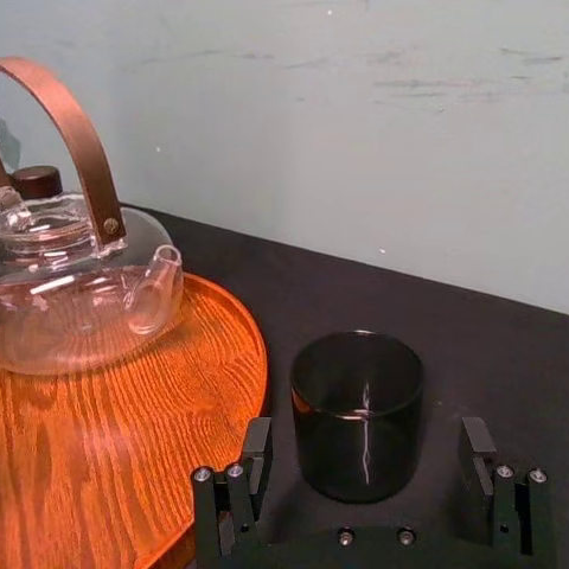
Question: What depth does the camera see the dark cup at?
Answer: 25.5 centimetres

Question: Could a parallel gripper set to 10 centimetres close around the dark cup?
Answer: yes

Question: longest dimension the dark cup
Answer: 8.3 centimetres

